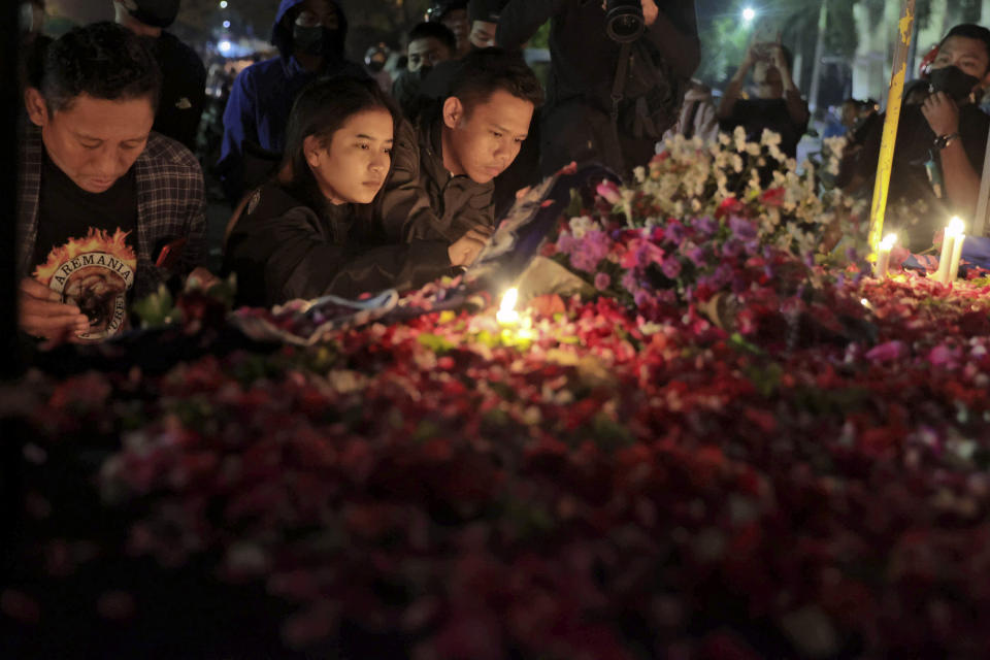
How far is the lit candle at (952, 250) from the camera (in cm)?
356.6
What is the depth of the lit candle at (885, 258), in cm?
355.3
